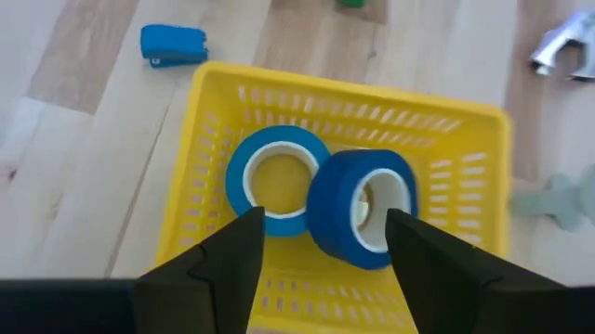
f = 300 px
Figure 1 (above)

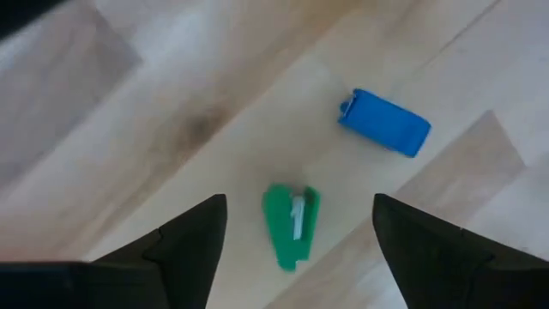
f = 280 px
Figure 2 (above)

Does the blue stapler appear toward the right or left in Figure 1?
left
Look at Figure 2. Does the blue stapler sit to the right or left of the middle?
right
